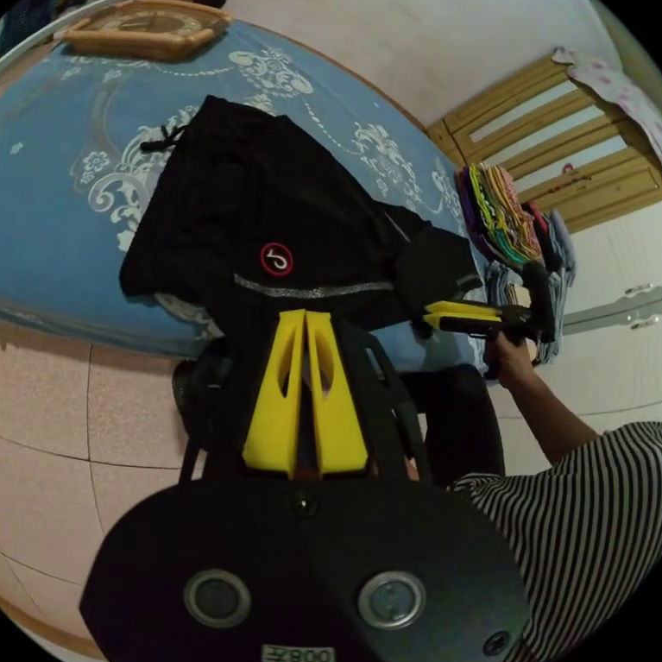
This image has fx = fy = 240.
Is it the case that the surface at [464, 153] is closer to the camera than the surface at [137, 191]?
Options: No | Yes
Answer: No
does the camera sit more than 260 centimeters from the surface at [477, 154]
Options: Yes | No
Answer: No
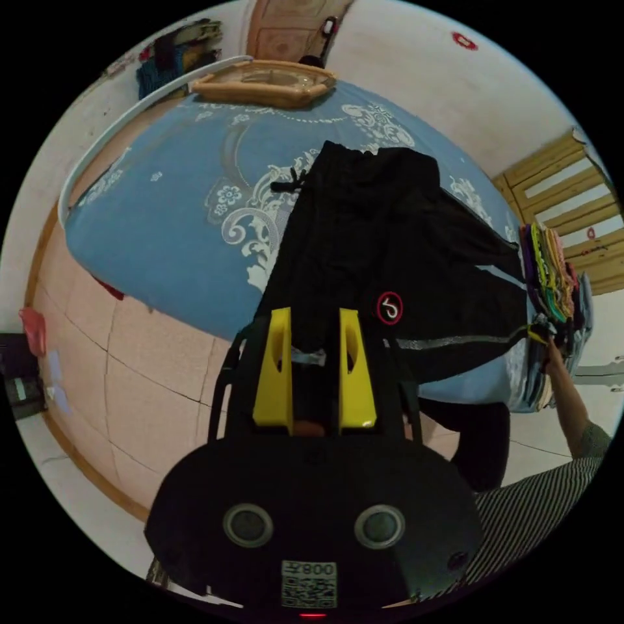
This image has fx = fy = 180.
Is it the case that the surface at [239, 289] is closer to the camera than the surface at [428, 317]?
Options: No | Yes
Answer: Yes
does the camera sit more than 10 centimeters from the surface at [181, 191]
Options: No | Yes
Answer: Yes
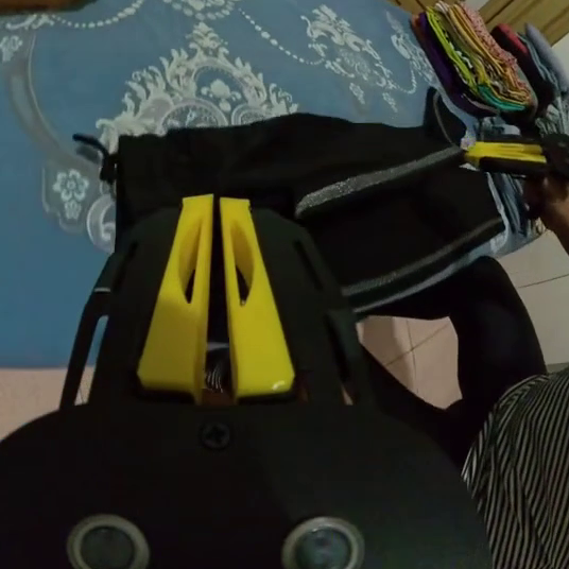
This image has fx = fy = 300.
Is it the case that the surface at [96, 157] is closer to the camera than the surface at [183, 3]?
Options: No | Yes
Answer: Yes
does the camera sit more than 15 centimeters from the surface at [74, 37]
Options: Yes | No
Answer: Yes
